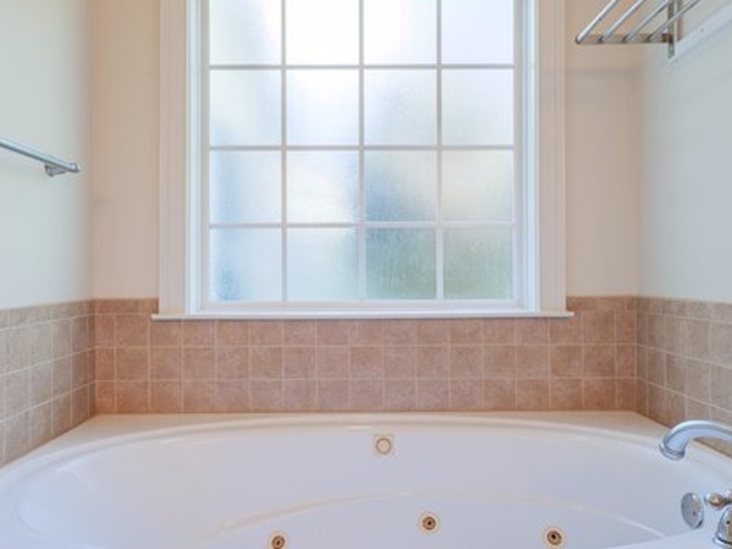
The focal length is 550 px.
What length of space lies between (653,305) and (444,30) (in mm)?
1234

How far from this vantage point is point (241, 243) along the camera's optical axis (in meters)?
2.06

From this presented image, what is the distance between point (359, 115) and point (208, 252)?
759mm

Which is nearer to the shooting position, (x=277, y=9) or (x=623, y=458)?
(x=623, y=458)

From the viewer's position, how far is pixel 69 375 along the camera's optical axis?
1.68 m

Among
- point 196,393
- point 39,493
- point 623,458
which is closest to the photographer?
point 39,493

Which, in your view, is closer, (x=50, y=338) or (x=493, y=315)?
(x=50, y=338)

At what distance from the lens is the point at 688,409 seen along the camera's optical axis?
161cm

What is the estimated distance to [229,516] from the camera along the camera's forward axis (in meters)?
1.59

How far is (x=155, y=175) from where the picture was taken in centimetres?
189

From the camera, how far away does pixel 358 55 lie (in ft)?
6.82

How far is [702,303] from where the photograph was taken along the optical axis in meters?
1.55

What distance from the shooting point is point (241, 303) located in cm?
204

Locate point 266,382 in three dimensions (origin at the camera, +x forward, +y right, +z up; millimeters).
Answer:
(1861, -337, -365)

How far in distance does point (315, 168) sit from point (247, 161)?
26cm

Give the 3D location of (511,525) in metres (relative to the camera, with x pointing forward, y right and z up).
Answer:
(1.62, 0.42, -0.73)

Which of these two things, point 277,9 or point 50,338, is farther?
point 277,9

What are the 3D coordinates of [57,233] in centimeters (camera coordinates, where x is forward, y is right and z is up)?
(163, -92, 12)

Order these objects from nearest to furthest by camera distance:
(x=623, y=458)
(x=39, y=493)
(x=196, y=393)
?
1. (x=39, y=493)
2. (x=623, y=458)
3. (x=196, y=393)

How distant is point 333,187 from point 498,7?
0.92 meters

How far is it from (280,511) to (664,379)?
124 centimetres

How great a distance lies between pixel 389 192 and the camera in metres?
2.07

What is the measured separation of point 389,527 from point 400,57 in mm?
1632
